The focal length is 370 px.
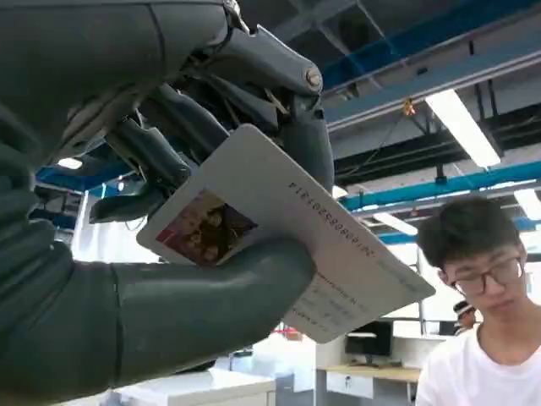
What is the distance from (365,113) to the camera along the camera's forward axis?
2.446 meters

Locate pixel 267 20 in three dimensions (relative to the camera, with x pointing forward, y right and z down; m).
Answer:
(2.113, -0.012, -1.048)

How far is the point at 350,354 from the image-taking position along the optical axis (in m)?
2.740

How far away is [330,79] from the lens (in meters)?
2.346

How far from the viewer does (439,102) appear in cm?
224.0

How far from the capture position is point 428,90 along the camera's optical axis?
2.233m

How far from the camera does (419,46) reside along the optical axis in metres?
2.059

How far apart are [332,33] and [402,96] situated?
59.8 centimetres

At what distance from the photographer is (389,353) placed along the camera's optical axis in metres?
2.549

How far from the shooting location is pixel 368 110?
2421 millimetres

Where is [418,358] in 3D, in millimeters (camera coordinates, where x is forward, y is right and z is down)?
(2507, 1066, 1116)

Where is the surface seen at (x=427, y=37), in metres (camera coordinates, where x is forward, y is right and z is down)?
(2.046, 0.909, -0.958)

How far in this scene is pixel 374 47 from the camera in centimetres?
224.5

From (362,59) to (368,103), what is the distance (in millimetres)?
297
